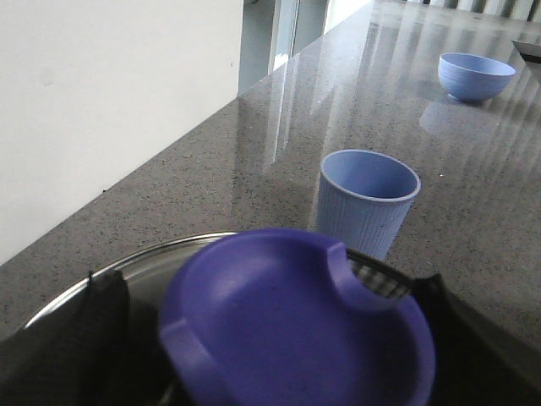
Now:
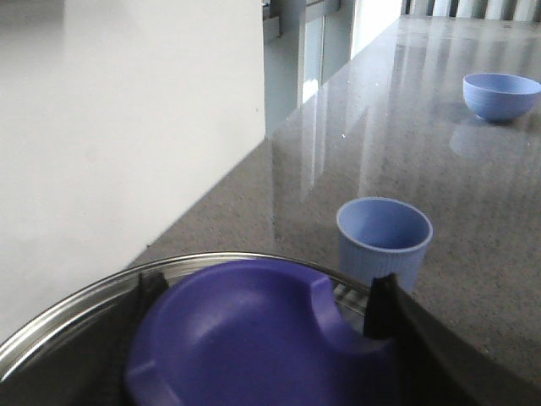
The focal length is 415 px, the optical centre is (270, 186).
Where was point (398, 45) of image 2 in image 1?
[372, 23]
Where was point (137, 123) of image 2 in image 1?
[100, 49]
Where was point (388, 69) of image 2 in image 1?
[363, 45]
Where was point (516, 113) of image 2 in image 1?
[488, 94]
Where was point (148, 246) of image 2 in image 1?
[104, 191]
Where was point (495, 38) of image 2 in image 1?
[466, 27]
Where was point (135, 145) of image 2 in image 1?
[97, 75]
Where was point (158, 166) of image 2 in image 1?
[121, 104]
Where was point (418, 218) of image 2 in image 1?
[404, 172]
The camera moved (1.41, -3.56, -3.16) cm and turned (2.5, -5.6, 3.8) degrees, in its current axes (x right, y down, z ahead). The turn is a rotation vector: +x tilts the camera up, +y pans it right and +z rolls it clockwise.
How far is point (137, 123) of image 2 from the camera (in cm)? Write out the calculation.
Same point in image 1: (100, 49)
Lens distortion: small
With the camera's turn undone = (100, 49) rotated by (-2.5, 5.6, -3.8) degrees = (140, 83)
Shift in y = 83 - 123 = -40 px
Pixels from centre = 83 - 186 = -103 px
Depth = (focal length × move down - pixels from centre × move ahead) / shift = (415 × (-3.56) - (-103) × (-3.16)) / (-40) = (-1477.4 - 325.48) / (-40) = -1802.88 / (-40) = 45.1 cm
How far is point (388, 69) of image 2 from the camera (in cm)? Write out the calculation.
Same point in image 1: (363, 45)
Lens distortion: small
With the camera's turn undone = (363, 45) rotated by (-2.5, 5.6, -3.8) degrees = (396, 54)
Shift in y = 54 - 69 = -15 px
Pixels from centre = 54 - 186 = -132 px
Depth = (focal length × move down - pixels from centre × move ahead) / shift = (415 × (-3.56) - (-132) × (-3.16)) / (-15) = (-1477.4 - 417.12) / (-15) = -1894.52 / (-15) = 126.3 cm
